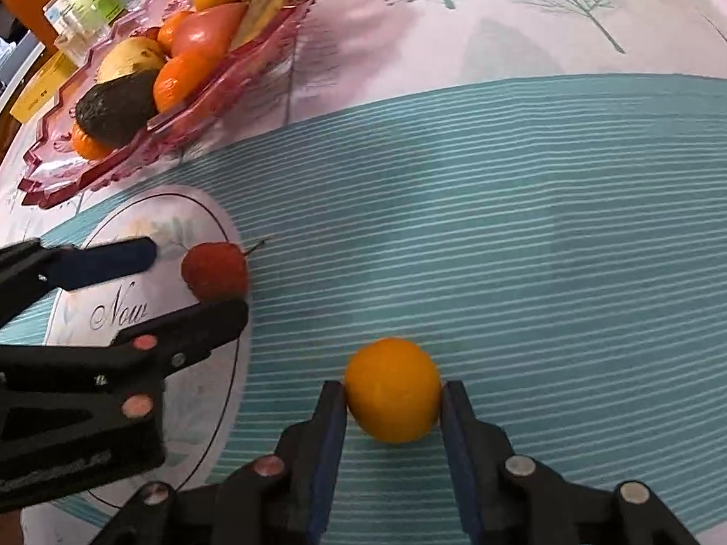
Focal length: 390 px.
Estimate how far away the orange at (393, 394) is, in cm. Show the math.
True span ≈ 3.3 cm
Edges: (384, 339), (402, 442)
Span in pixels = sqrt((402 - 384)^2 + (442 - 339)^2) = 105 px
Distance = focal length * true span / span in pixels = 390 * 3.3 / 105 = 12.3 cm
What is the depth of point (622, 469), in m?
0.11
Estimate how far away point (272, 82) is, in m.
0.22
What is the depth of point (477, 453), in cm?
8.5
